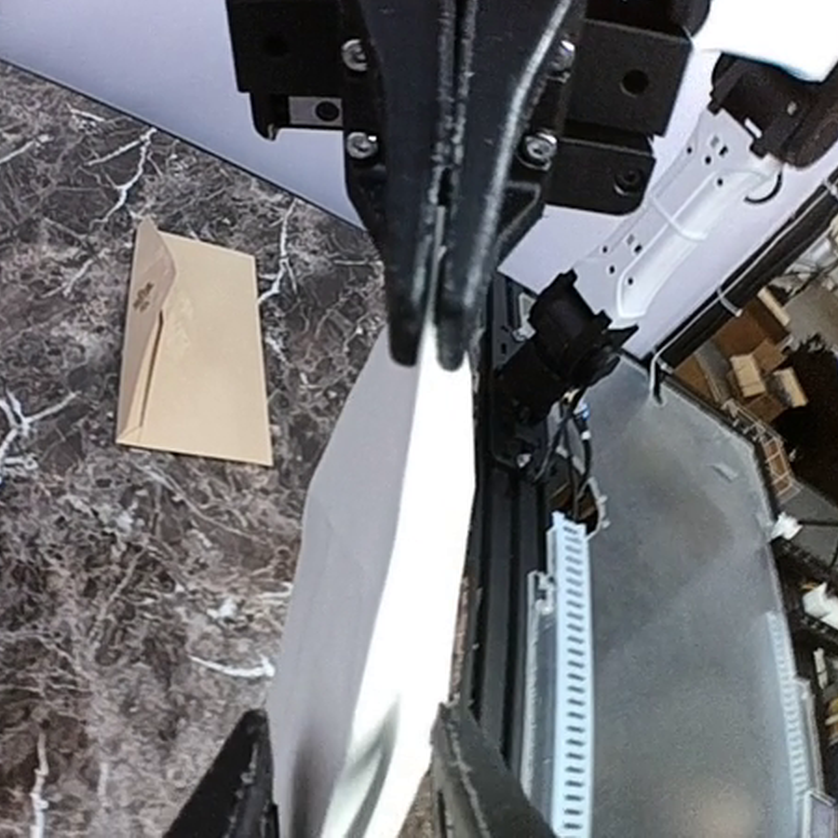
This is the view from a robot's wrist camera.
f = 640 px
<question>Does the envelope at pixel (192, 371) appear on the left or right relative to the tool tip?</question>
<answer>Left, no doubt.</answer>
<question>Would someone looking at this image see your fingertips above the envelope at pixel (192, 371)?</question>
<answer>No.</answer>
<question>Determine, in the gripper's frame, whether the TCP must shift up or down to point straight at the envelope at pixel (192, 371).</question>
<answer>Go down.</answer>
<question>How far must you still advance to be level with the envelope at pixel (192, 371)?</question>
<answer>35.8 centimeters along the approach axis.</answer>
